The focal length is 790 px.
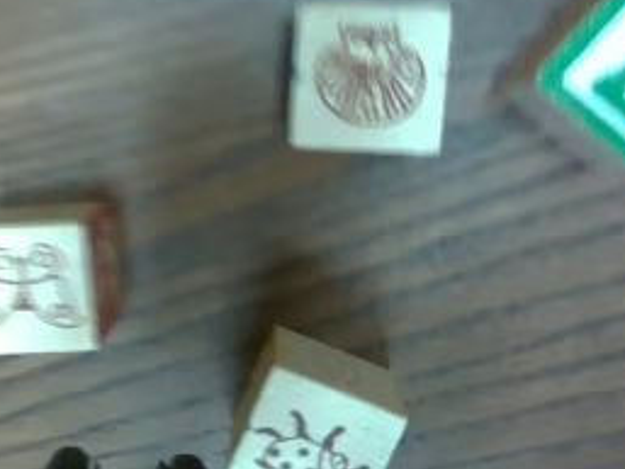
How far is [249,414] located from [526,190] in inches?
3.26

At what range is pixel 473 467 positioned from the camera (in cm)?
20.8

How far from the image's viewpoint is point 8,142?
18.9 cm

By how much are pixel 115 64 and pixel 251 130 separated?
37 mm

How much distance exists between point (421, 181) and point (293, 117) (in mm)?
46

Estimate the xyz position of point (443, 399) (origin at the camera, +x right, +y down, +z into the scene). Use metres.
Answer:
(0.031, 0.040, 0.205)

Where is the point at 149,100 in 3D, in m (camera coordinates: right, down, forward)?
(-0.040, -0.033, 0.189)

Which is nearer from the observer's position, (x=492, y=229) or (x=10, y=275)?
(x=10, y=275)

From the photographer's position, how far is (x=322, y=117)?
162 mm

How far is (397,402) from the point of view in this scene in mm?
182

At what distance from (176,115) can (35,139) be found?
37 millimetres

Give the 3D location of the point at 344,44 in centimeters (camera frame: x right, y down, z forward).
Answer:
(0.6, -3.8, 15.9)

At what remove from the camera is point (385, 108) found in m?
0.16

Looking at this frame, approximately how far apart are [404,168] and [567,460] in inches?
3.21

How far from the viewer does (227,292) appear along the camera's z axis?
0.20 metres

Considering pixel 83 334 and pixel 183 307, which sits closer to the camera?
pixel 83 334

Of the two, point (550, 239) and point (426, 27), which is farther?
point (550, 239)

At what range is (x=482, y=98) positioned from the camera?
0.19 metres

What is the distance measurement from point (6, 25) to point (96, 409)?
10.2 centimetres

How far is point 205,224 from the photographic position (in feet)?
0.64

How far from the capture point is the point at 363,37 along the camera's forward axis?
6.28 inches
